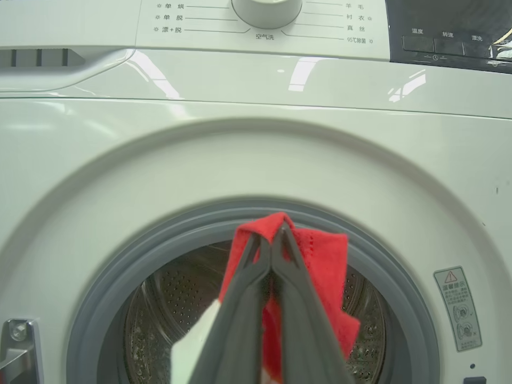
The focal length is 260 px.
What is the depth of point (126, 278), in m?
0.219
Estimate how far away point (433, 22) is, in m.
0.206
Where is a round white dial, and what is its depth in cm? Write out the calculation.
Location: (266, 14)
Endpoints: (237, 14), (297, 14)
Span in pixels = 297 − 237 = 60 px
Real span ≈ 4.7 cm
Depth = focal length × real span / span in pixels = 260 × 4.7 / 60 = 20.4 cm
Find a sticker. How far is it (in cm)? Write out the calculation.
Location: (452, 281)
Endpoints: (447, 312), (473, 304)
Span in pixels = √((473 − 447)² + (312 − 304)²) = 27 px
Real span ≈ 2.3 cm
Depth = focal length × real span / span in pixels = 260 × 2.3 / 27 = 22.1 cm
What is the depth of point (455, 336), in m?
0.221
